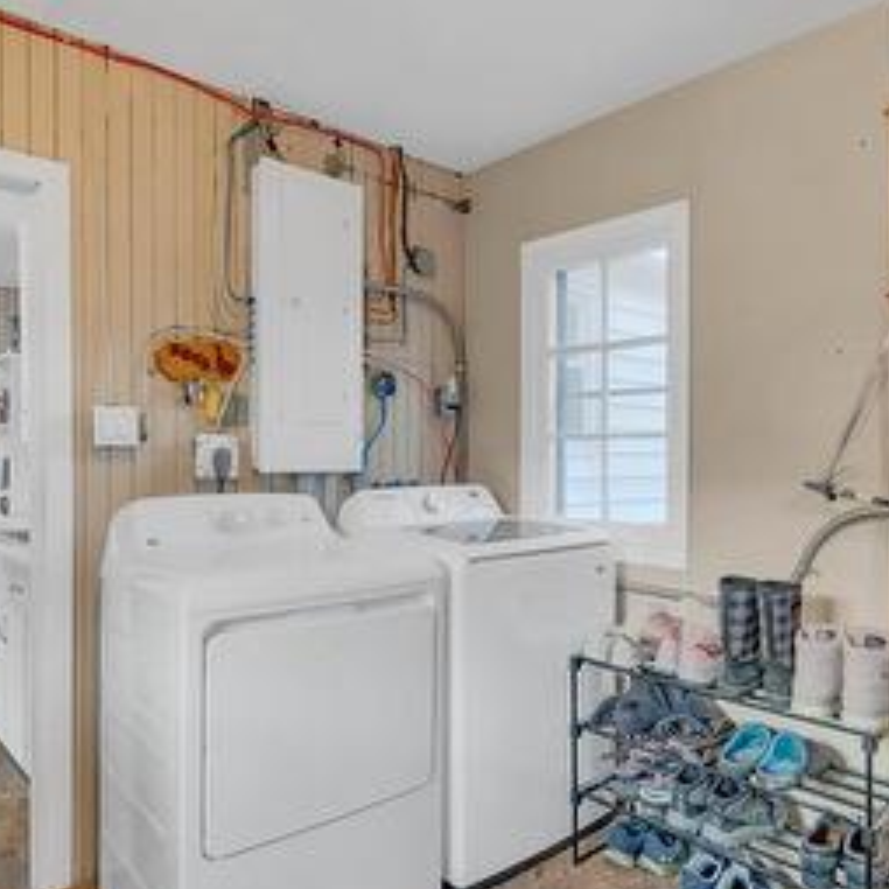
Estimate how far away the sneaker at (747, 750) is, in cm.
209.7
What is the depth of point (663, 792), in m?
2.170
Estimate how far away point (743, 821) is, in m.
2.047
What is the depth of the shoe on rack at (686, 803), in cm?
210.5
